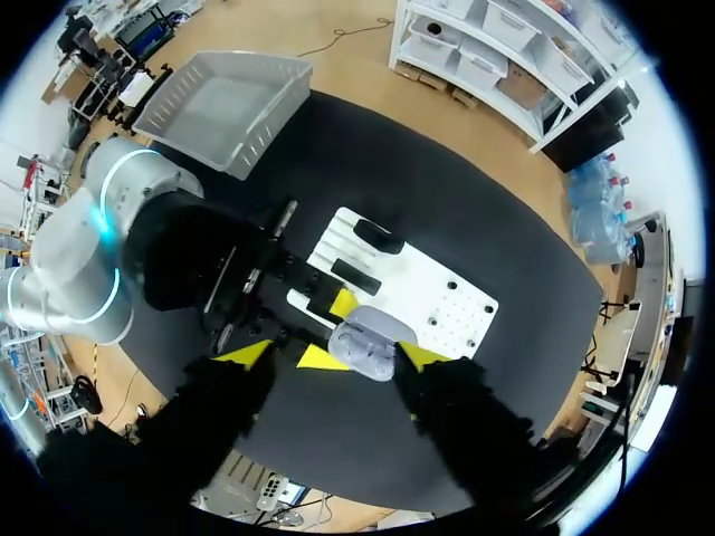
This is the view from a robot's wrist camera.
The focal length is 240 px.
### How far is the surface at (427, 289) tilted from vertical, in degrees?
Roughly 90°

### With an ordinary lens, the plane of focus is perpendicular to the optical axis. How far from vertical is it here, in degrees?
Roughly 86°

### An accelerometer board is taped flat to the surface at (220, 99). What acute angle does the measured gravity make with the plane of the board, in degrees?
Roughly 89°

